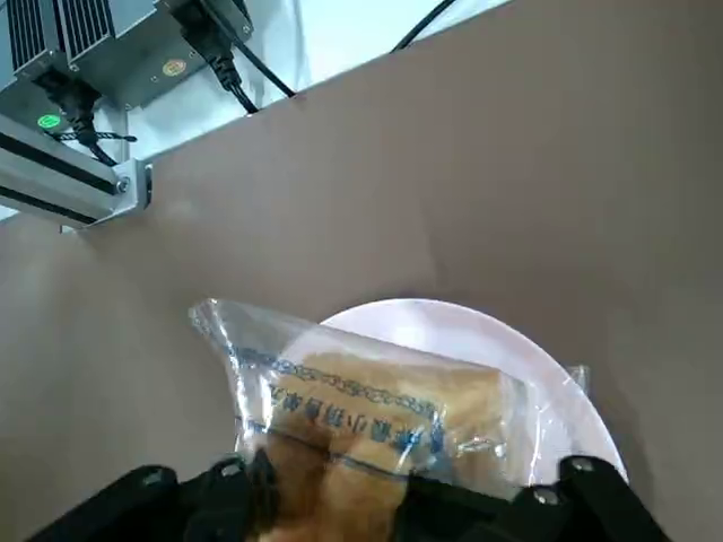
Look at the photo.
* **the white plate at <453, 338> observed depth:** 8.3 in
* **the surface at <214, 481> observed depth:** 4.1 in
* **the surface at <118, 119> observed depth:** 13.6 in
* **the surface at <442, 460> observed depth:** 5.6 in
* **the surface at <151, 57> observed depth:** 11.9 in
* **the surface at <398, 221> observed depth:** 9.7 in
